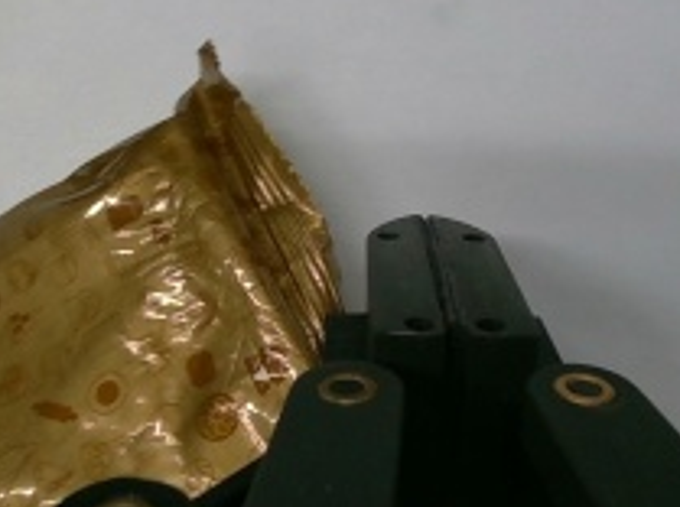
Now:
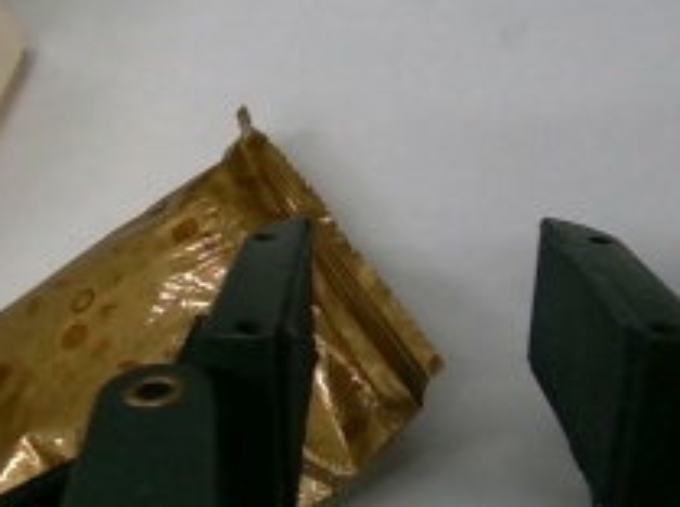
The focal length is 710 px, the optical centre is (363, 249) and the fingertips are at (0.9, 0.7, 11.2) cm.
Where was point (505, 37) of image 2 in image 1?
[435, 13]
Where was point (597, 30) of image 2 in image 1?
[544, 17]
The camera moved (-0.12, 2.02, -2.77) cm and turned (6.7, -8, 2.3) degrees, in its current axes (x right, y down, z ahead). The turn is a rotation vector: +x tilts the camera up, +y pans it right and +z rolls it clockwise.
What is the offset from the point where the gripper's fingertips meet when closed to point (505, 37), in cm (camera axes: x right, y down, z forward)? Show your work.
In image 1: (435, 13)
Lens distortion: small
Without the rotation = (435, 13) rotated by (-6.7, 8, -2.3) degrees = (525, 93)
Shift in y = 93 - 37 = 56 px
Pixels from centre = 93 - 249 = -156 px
Depth = (focal length * move down - pixels from centre * move ahead) / shift = (710 * 2.02 - (-156) * (-2.77)) / 56 = (1434.2 - 432.12) / 56 = 1002.08 / 56 = 17.9 cm
Right of the camera = (x - centre x) * depth / focal length = (505 - 363) * 17.9 / 710 = 3.6 cm
Down from the camera = (y - centre y) * depth / focal length = (37 - 249) * 17.9 / 710 = -5.3 cm
Offset = (right, down, depth) - fingertips = (3.6, -5.3, 17.9) - (0.9, 0.7, 11.2) = (2.7, -6.0, 6.7) cm
Between the fingers? no
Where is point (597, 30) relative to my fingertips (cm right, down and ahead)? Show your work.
In image 1: (544, 17)
Lens distortion: small
Without the rotation = (544, 17) rotated by (-6.7, 8, -2.3) degrees = (638, 89)
Shift in y = 89 - 30 = 59 px
Pixels from centre = 89 - 249 = -160 px
Depth = (focal length * move down - pixels from centre * move ahead) / shift = (710 * 2.02 - (-160) * (-2.77)) / 59 = (1434.2 - 443.2) / 59 = 991 / 59 = 16.8 cm
Right of the camera = (x - centre x) * depth / focal length = (597 - 363) * 16.8 / 710 = 5.5 cm
Down from the camera = (y - centre y) * depth / focal length = (30 - 249) * 16.8 / 710 = -5.2 cm
Offset = (right, down, depth) - fingertips = (5.5, -5.2, 16.8) - (0.9, 0.7, 11.2) = (4.6, -5.9, 5.6) cm
Between the fingers? no
